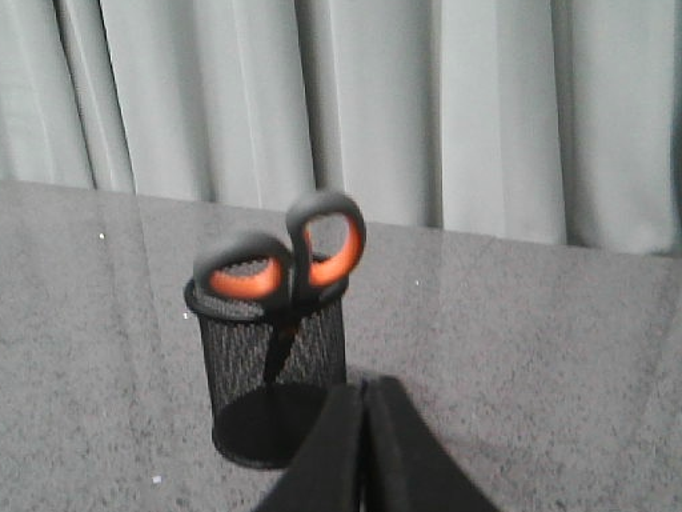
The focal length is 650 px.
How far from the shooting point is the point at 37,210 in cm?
81.9

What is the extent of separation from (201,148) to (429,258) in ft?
1.205

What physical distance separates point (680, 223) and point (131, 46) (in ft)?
2.096

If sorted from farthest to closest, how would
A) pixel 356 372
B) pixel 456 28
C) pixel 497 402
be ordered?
pixel 456 28 > pixel 356 372 > pixel 497 402

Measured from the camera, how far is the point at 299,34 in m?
0.727

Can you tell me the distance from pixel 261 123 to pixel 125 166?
23.0cm

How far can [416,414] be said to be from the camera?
0.323 feet

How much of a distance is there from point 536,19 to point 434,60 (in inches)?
4.57

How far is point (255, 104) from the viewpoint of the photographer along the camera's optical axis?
0.744m

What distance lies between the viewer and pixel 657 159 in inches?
24.01

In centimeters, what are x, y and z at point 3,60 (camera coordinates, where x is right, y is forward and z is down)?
(-44.5, 88.8, -25.8)

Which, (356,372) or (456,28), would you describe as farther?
(456,28)

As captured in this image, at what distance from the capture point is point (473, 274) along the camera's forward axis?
58.5 centimetres

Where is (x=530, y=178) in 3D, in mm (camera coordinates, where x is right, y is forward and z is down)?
(190, 647, -78)

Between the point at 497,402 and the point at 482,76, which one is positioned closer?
the point at 497,402

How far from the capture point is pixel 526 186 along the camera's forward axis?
65.2 centimetres

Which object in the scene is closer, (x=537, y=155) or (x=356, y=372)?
(x=356, y=372)

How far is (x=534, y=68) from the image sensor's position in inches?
23.97

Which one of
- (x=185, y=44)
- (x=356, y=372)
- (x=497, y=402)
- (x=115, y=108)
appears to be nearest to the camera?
(x=497, y=402)

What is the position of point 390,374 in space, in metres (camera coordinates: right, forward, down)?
(0.034, 0.440, 0.080)

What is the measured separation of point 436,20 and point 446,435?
17.32 inches

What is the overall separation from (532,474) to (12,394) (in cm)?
33.2

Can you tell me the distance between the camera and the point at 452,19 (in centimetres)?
62.6
